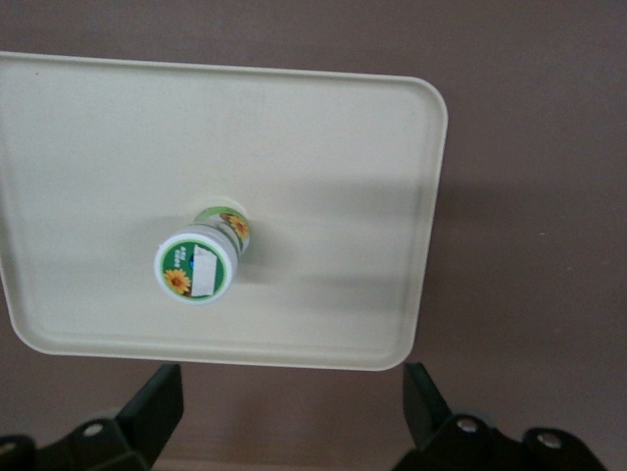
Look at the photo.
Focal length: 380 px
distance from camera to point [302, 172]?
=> 32.1 cm
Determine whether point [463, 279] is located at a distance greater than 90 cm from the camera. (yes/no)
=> No
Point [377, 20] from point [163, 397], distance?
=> 29.0 cm
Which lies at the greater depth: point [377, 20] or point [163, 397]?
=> Point [377, 20]
